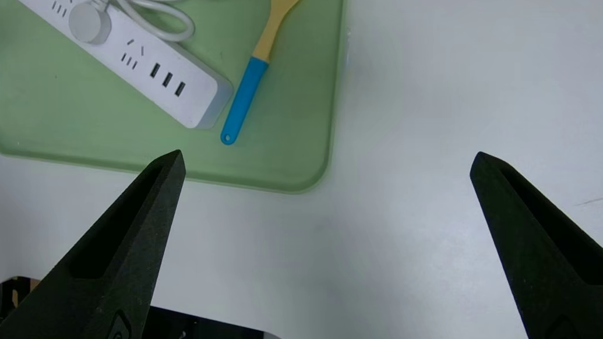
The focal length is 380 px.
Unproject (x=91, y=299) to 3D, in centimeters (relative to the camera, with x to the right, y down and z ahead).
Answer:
(-3.8, 2.4, 6.7)

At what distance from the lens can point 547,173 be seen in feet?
0.960

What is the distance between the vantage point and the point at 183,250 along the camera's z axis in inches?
14.63

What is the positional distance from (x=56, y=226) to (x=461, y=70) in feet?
1.413

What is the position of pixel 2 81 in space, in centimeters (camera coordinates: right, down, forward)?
(-31.9, -9.4, 39.6)

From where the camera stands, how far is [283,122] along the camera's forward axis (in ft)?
1.096

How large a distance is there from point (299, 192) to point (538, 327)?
0.258m

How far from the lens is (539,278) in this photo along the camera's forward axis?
0.084 meters

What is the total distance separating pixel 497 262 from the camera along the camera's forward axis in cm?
30.7

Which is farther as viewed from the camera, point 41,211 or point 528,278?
point 41,211

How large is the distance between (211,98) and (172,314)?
29.2cm

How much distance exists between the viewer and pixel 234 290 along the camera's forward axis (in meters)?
0.364

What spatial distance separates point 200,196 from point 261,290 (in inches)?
4.25

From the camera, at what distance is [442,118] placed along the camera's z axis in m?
0.305

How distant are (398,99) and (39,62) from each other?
0.359 metres

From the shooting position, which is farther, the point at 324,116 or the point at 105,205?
the point at 105,205

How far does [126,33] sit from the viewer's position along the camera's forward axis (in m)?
0.322

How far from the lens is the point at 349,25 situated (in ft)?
1.029

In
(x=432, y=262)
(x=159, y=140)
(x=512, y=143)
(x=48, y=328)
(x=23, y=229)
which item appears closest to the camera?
(x=48, y=328)

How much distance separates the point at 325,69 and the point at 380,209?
0.417 feet

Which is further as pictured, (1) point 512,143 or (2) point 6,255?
(2) point 6,255

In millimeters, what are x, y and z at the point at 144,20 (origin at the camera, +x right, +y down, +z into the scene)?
(-132, -125, 315)

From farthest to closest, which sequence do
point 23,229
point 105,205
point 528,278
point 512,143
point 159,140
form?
point 23,229 → point 105,205 → point 159,140 → point 512,143 → point 528,278
